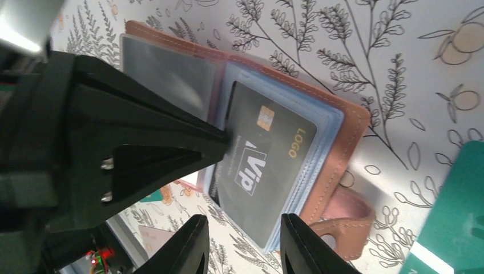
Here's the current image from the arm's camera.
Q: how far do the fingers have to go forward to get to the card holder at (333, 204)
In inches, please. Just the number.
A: 1.0
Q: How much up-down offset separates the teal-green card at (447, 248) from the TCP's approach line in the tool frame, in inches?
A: down by 0.4
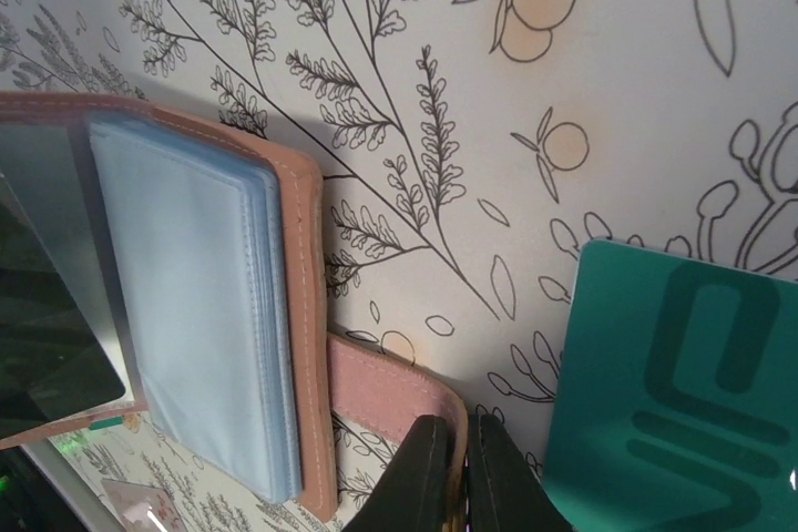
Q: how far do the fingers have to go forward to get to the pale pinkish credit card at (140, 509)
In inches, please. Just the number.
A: 3.5
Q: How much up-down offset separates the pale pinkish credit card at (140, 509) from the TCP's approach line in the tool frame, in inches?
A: down by 5.6
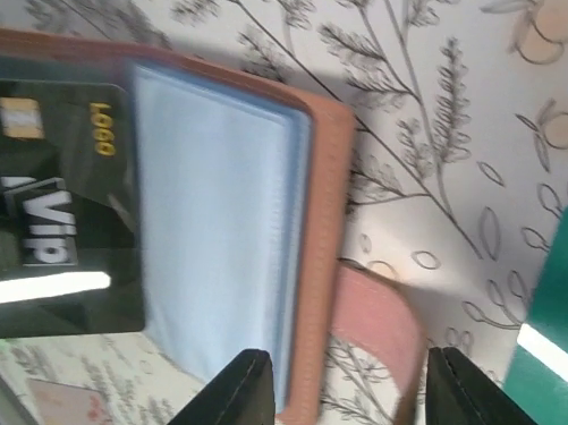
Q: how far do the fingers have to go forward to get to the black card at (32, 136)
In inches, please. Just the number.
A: 2.3
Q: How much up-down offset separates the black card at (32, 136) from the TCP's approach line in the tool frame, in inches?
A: up by 1.1
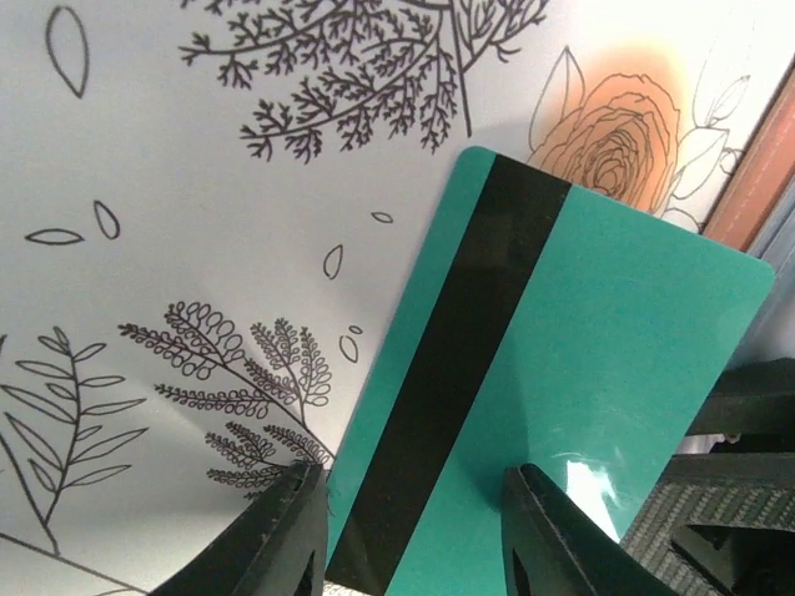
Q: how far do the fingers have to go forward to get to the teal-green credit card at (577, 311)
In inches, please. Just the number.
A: 0.4
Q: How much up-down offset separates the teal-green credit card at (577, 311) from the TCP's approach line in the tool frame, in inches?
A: up by 1.2
